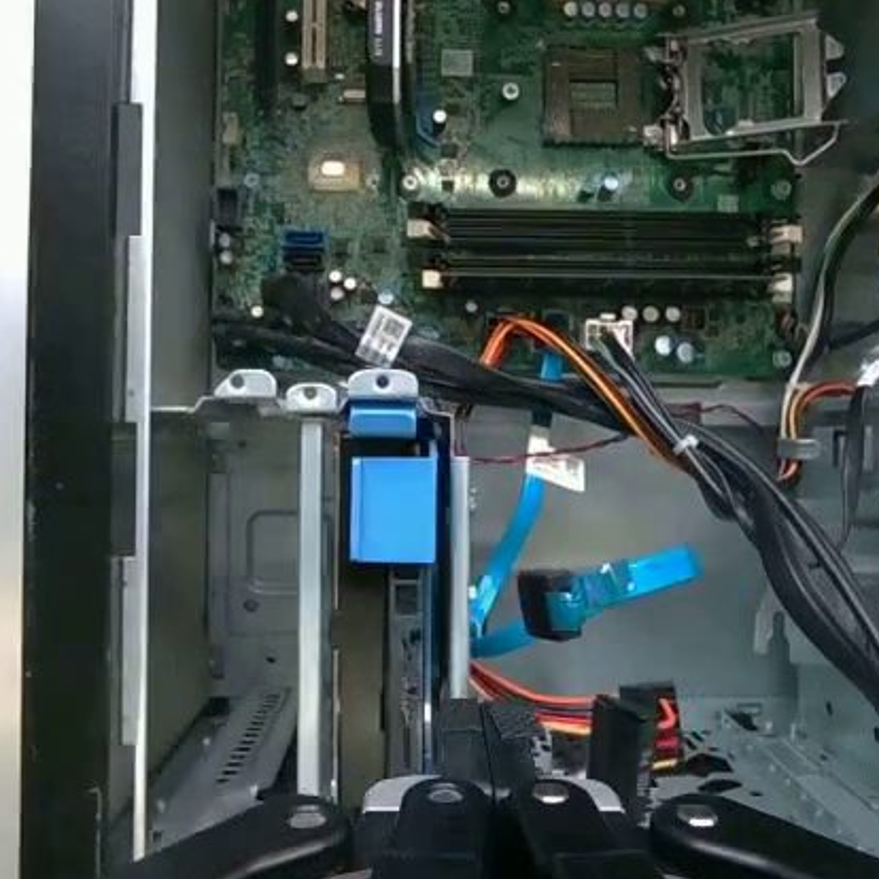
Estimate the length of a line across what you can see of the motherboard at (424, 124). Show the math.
True size ~ 22.1 cm
Opposite edges: (220, 116), (759, 139)
Size in pixels = sqrt((759 - 220)**2 + (139 - 116)**2) = 539 px
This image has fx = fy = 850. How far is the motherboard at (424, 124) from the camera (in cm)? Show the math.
Depth = focal length * true size / size in pixels = 850 * 22.1 / 539 = 34.9 cm
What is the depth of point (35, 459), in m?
0.19
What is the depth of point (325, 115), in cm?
35.3
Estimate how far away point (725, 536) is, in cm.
36.9
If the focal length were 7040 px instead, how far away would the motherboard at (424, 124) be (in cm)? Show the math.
Depth = focal length * true size / size in pixels = 7040 * 22.1 / 539 = 288.7 cm
